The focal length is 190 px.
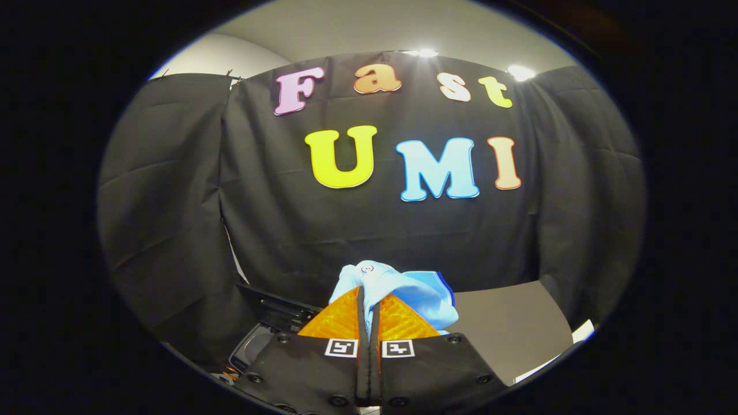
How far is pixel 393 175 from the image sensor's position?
2.637ft

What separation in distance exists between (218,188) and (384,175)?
84.0 centimetres

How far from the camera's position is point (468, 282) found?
33.60 inches

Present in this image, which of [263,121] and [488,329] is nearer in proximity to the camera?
[488,329]

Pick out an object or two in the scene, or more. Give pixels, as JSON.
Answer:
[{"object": "blue garment", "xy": [403, 288]}, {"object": "washer", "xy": [271, 323]}]

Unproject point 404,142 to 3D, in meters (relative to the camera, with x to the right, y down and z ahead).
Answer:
(0.132, -0.346, 0.761)

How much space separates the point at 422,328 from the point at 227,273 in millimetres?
1009

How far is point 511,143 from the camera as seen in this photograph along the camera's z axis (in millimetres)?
681

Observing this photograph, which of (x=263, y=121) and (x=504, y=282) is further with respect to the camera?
(x=504, y=282)

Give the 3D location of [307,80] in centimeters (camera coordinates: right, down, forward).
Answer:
(-34.7, -77.0, 66.9)

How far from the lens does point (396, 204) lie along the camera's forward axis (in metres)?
0.826

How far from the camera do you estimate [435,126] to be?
72.3 cm

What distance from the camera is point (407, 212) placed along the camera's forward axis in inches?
32.54

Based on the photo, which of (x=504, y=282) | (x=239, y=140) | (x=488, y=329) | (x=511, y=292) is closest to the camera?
(x=488, y=329)

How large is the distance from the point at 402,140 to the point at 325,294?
0.946m

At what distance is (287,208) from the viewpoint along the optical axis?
0.799m

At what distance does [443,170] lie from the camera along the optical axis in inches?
30.10

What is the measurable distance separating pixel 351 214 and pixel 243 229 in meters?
0.558
